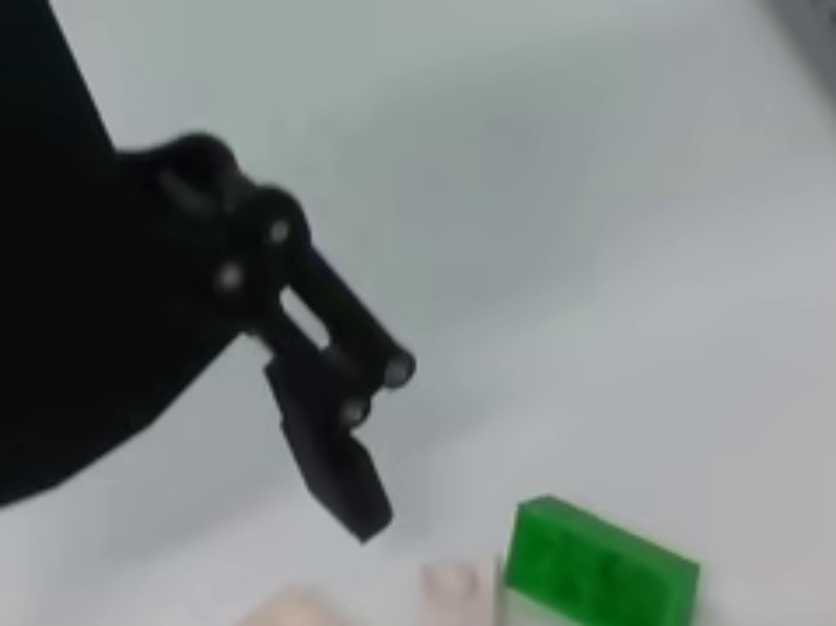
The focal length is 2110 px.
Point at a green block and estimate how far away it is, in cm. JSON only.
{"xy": [575, 564], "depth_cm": 36.9}
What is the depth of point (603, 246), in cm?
43.3
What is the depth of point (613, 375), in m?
0.41
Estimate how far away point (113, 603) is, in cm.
40.0
